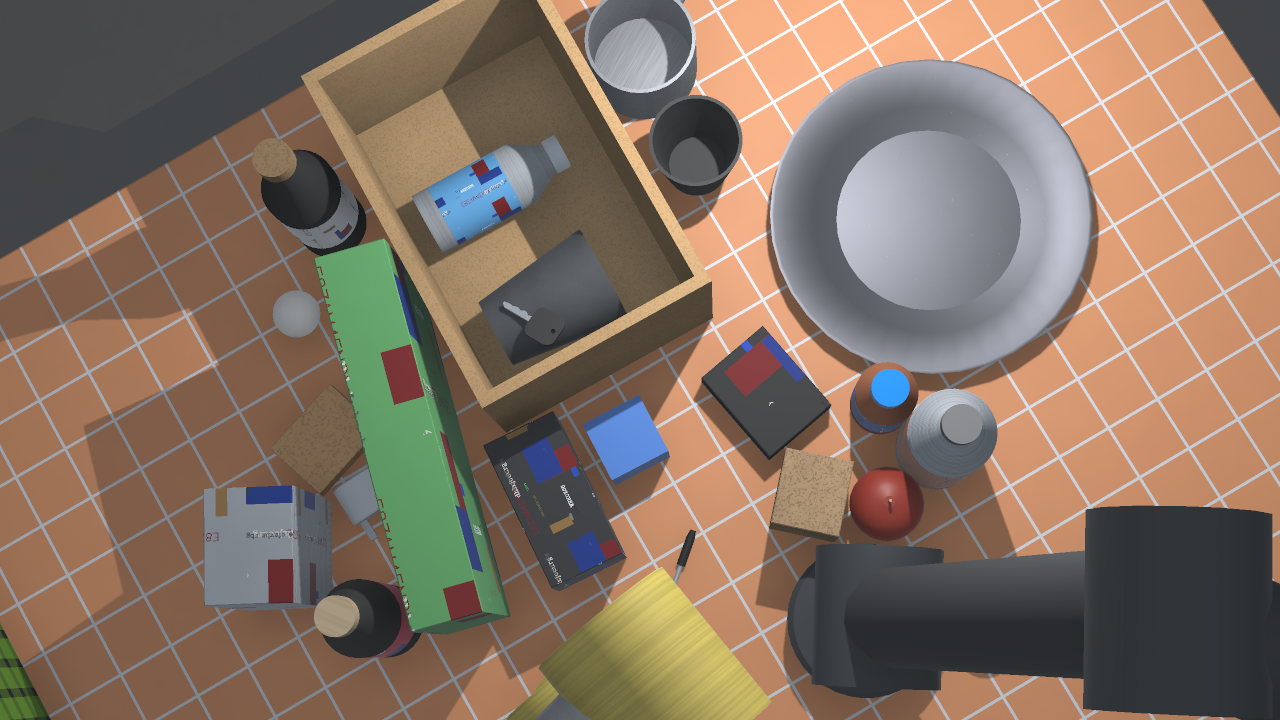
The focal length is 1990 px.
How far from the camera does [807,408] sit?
64.57 inches

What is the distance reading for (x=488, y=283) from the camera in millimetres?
1693

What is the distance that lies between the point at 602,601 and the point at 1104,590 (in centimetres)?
70.2

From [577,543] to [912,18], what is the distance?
54.2 centimetres

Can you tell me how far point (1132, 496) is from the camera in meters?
1.648

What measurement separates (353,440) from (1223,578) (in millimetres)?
859

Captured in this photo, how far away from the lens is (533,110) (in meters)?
1.714

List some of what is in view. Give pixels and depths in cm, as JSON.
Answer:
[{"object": "bottle", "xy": [365, 620], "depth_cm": 146.9}, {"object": "key", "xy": [540, 324], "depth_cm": 160.2}]

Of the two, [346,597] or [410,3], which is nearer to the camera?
[346,597]

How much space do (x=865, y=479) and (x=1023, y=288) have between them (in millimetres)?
216

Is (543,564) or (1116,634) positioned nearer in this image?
(1116,634)

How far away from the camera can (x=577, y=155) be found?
67.18 inches

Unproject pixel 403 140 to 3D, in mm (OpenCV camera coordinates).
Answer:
(-204, -190, 1715)

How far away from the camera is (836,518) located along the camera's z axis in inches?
62.16

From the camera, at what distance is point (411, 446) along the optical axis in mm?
1484

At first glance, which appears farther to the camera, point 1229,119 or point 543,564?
point 1229,119

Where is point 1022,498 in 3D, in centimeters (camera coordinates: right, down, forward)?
(31.8, 11.5, 165.1)

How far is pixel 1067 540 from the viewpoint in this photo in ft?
5.396
